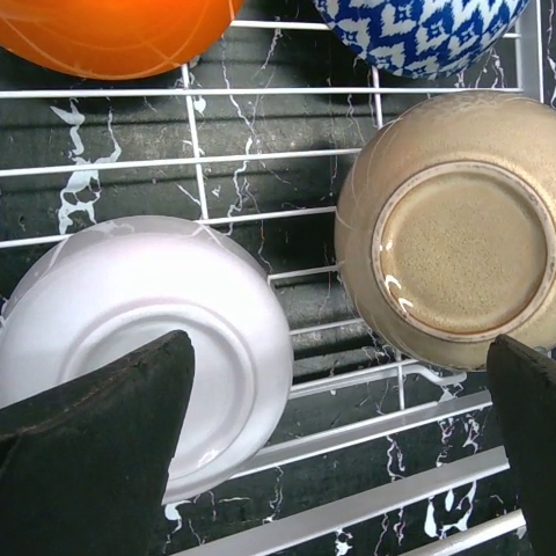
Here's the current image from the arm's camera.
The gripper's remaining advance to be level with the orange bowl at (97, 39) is 9.1 centimetres.
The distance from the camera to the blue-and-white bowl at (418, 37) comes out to 20.2 centimetres.
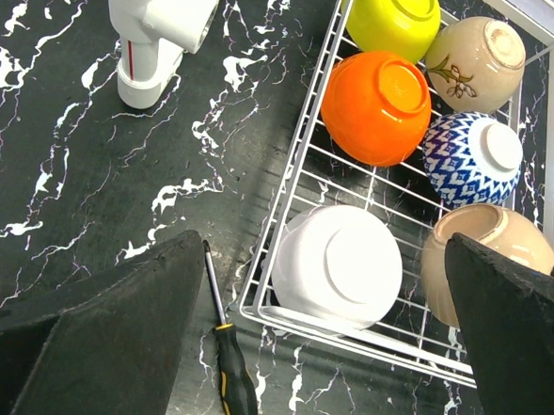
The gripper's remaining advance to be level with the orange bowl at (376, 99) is 20.5 centimetres.
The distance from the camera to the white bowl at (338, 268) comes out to 29.3 centimetres.
